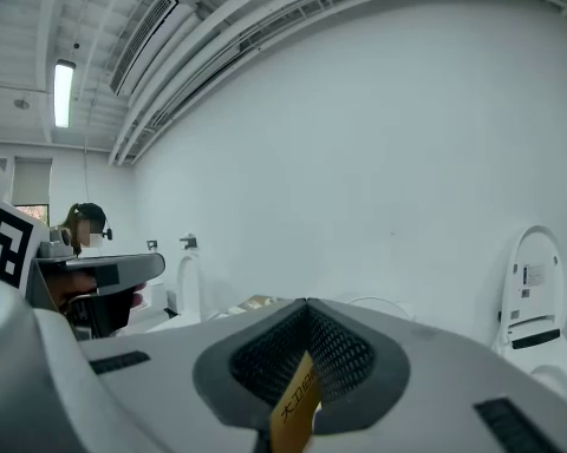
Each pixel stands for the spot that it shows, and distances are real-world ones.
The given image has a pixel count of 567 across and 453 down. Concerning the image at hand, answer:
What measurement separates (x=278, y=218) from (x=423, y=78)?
1.231 metres

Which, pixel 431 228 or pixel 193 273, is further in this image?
pixel 193 273

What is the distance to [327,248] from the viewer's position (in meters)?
1.015

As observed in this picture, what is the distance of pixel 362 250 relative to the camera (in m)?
0.905

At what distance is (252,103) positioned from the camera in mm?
1255

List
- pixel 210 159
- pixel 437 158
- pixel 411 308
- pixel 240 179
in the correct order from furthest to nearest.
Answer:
1. pixel 210 159
2. pixel 240 179
3. pixel 411 308
4. pixel 437 158

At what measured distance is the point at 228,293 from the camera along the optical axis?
1576mm

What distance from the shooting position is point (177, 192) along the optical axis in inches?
78.01

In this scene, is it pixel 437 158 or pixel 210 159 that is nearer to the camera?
pixel 437 158

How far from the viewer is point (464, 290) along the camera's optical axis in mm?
610

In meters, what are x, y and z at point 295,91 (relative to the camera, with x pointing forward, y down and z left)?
(1.037, -0.927, -0.063)

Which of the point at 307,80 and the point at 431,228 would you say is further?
the point at 307,80

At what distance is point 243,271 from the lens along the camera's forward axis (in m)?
1.428

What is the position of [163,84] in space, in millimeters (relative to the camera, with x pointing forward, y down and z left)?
(1391, -1447, 1306)

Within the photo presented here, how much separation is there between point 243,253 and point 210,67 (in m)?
1.776

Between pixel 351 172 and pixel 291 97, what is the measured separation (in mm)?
704

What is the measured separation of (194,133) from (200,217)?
3.047 feet

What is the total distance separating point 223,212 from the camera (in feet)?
4.940

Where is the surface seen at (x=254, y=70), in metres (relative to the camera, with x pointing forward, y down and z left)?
(1.229, -1.337, 0.289)

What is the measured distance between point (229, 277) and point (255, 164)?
3.221 feet

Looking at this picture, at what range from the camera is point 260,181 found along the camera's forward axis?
1252 millimetres

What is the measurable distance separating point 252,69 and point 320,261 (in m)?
1.683

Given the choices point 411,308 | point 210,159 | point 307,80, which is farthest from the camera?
point 210,159
